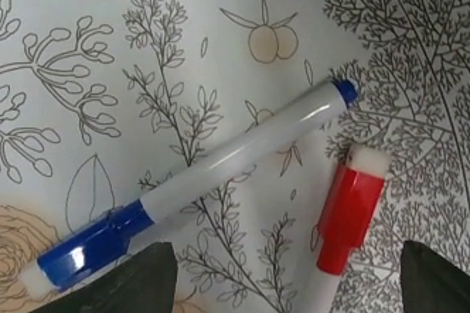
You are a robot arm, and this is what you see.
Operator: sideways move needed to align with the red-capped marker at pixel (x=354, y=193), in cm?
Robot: 2.1 cm right.
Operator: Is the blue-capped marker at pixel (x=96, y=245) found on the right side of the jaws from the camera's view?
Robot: No.
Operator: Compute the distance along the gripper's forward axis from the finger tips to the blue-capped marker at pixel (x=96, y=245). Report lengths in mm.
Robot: About 6 mm.
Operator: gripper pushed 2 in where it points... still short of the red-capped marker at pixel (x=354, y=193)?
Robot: No.
